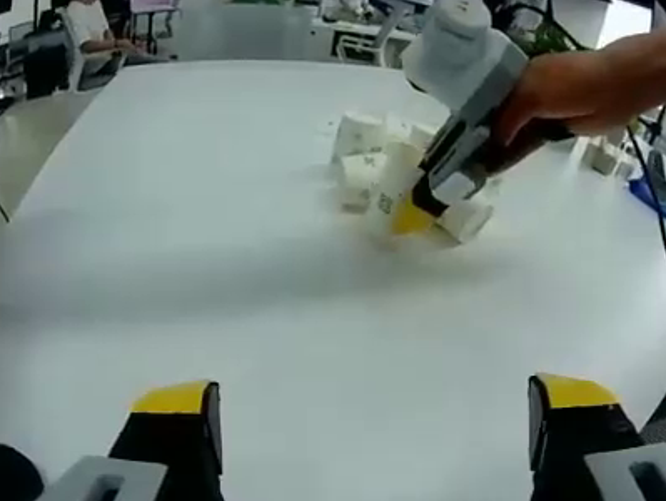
The round white table at x=162, y=254 vs the spot at x=169, y=379, which is nearer the lens? Reply in plain English.
Of the round white table at x=162, y=254 and the spot at x=169, y=379, nearest the camera position is the spot at x=169, y=379.
The spot at x=249, y=443 vs the spot at x=363, y=106, which is nearer the lens? Reply in plain English.
Of the spot at x=249, y=443 and the spot at x=363, y=106, nearest the camera position is the spot at x=249, y=443.
The spot at x=121, y=80 vs the spot at x=558, y=67, which is nearer the lens? Reply in plain English.
Of the spot at x=121, y=80 and the spot at x=558, y=67, nearest the camera position is the spot at x=558, y=67.
The spot at x=384, y=398 vs the spot at x=636, y=171, which is nearer the lens? Reply in plain English.
Of the spot at x=384, y=398 and the spot at x=636, y=171, nearest the camera position is the spot at x=384, y=398.
Say how far the spot at x=363, y=106 is from the round white table at x=162, y=254. Reply in plain English.
The actual distance between the spot at x=363, y=106 and the round white table at x=162, y=254 is close to 56.5 cm.
I'd like to know the distance between the spot at x=384, y=398 and the spot at x=169, y=379. Reply in plain English.
The actual distance between the spot at x=384, y=398 and the spot at x=169, y=379 is close to 14.6 cm.
